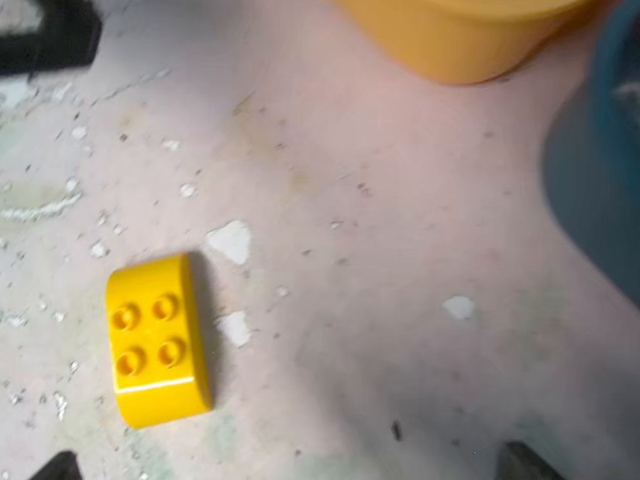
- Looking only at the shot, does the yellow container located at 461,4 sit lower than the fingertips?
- no
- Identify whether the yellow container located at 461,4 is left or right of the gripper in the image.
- right
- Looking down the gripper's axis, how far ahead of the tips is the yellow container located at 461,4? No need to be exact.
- 9 cm
